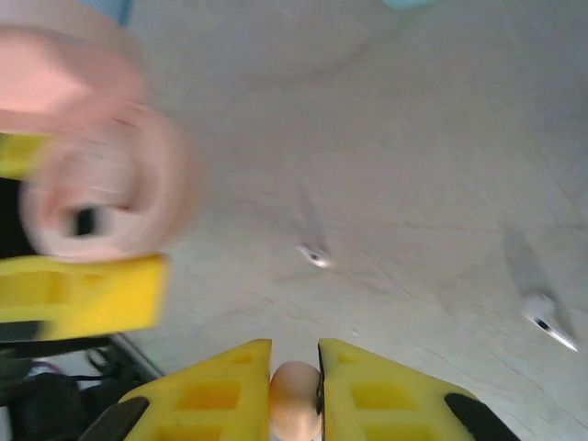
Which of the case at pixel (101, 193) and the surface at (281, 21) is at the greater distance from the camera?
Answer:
The surface at (281, 21)
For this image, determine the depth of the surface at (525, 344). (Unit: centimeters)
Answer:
Around 21.2 centimeters
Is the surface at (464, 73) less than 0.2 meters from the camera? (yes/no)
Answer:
No
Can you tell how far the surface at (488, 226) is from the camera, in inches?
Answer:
Around 9.0 inches
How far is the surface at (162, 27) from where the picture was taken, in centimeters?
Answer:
Around 50.2 centimeters
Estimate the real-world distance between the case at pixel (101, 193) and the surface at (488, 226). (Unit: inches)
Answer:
Around 8.8 inches
